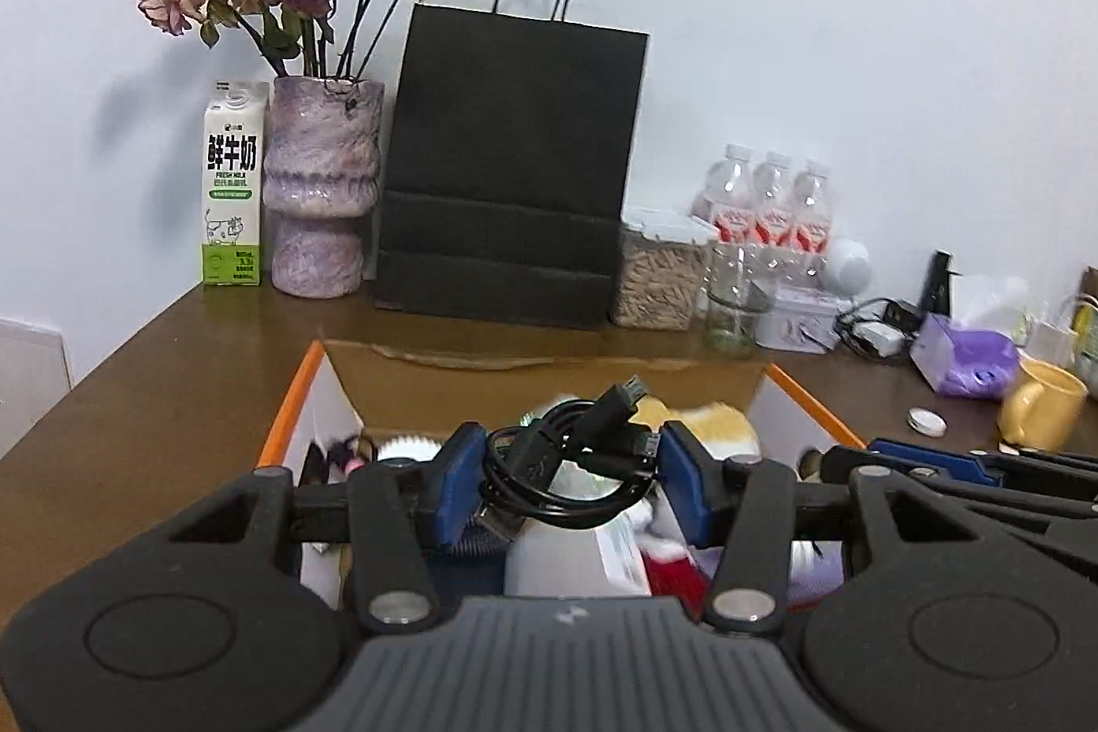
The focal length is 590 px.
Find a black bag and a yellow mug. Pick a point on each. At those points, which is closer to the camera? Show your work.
Black bag: at (515, 117), depth ≈ 60.1 cm
Yellow mug: at (1044, 401), depth ≈ 47.2 cm
Compare the depths: 47.2 < 60.1
Answer: yellow mug
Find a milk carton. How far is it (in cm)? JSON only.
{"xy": [234, 113], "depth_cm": 56.4}
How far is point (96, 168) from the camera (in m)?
0.632
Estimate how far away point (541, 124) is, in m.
0.606
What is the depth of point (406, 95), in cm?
58.0
